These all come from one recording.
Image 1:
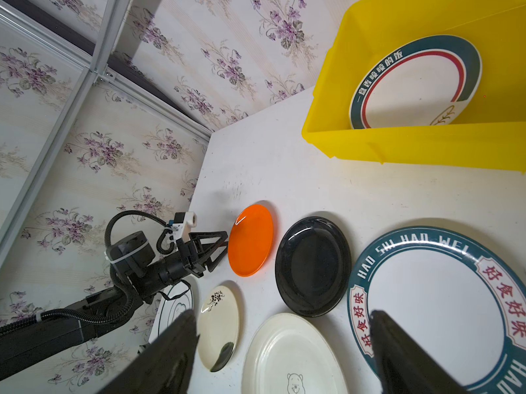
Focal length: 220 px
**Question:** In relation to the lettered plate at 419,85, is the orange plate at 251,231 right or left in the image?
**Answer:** Left.

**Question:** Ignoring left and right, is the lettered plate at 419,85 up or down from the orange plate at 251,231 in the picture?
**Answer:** Up.

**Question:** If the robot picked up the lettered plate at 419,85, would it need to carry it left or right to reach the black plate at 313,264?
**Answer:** Left.

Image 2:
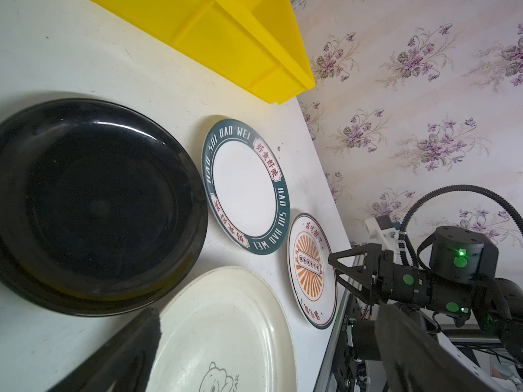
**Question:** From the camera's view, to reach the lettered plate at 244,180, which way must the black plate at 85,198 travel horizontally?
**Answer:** Right.

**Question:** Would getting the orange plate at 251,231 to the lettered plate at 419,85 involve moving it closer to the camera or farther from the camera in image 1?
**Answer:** Closer.

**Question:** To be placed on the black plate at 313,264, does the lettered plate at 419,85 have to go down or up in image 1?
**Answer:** Down.

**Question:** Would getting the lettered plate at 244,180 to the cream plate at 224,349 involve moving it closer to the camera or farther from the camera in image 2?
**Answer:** Closer.

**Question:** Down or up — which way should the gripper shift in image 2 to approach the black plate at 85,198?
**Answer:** Up.

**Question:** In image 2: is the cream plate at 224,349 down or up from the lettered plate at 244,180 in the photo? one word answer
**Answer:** Down.

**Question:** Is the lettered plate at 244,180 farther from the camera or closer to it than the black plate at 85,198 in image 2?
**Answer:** Farther.

